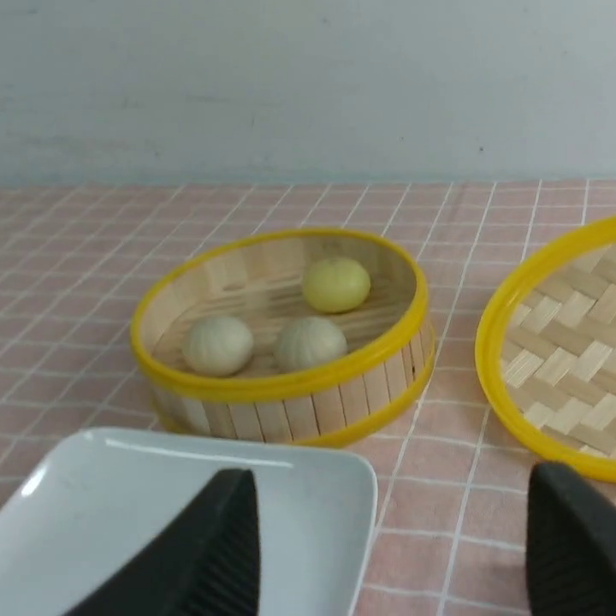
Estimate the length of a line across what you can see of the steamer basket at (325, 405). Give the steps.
True size ≈ 22.1 cm
Edge pixels: (131, 337), (433, 337)
Size in the image = 433 - 131 = 302 px
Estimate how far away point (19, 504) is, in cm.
50.0
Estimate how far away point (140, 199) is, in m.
0.983
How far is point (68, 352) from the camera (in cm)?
68.7
